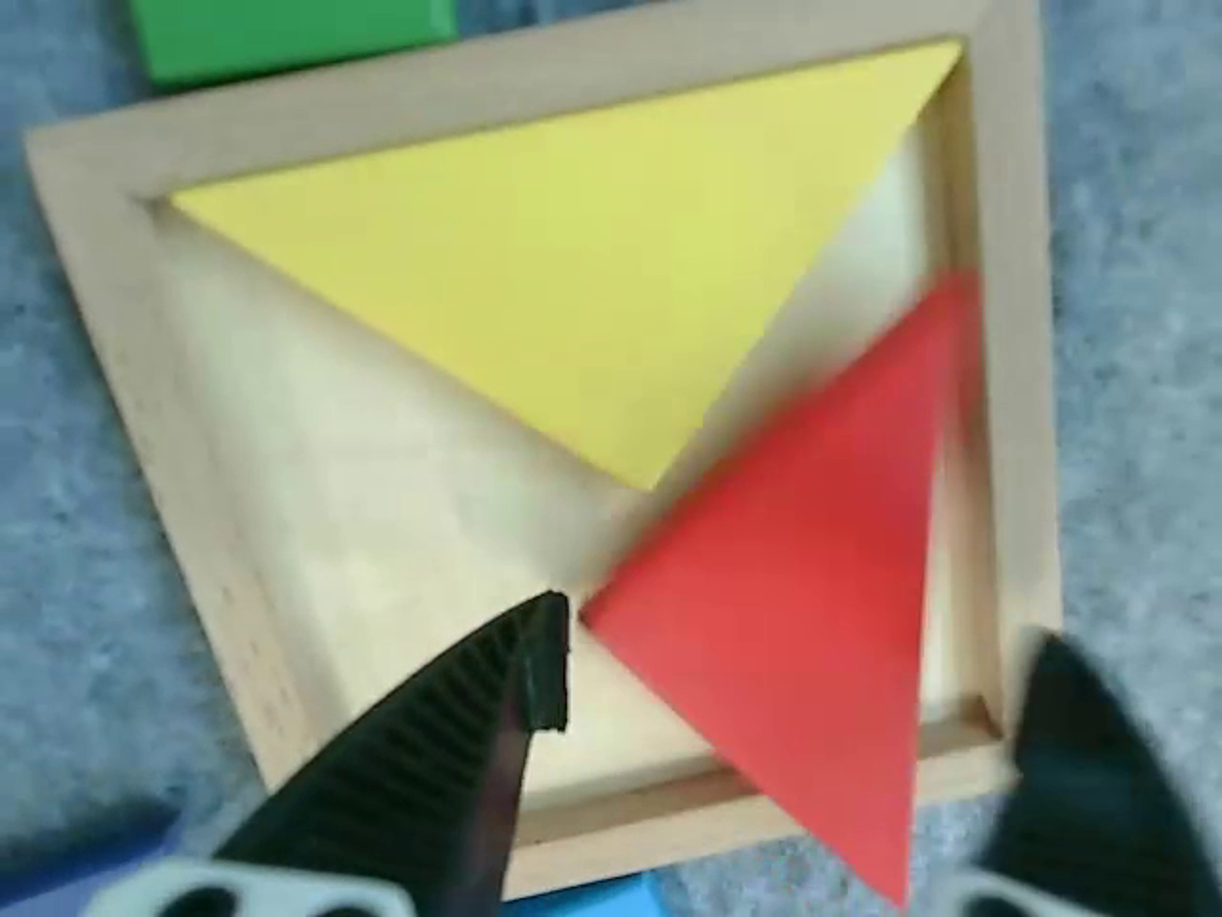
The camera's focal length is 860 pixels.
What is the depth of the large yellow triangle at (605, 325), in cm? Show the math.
Actual size ≈ 4.5 cm
Endpoints: (564, 115), (636, 484)
Apparent size = √((636 - 564)² + (484 - 115)²) = 376 px
Depth = focal length × actual size / apparent size = 860 × 4.5 / 376 = 10.3 cm
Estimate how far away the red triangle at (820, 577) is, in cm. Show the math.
Actual size ≈ 4.1 cm
Endpoints: (633, 554), (922, 591)
Apparent size = √((922 - 633)² + (591 - 554)²) = 291 px
Depth = focal length × actual size / apparent size = 860 × 4.1 / 291 = 12.1 cm
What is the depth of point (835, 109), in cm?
10.2
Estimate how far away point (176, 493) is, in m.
0.107
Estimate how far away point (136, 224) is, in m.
0.097
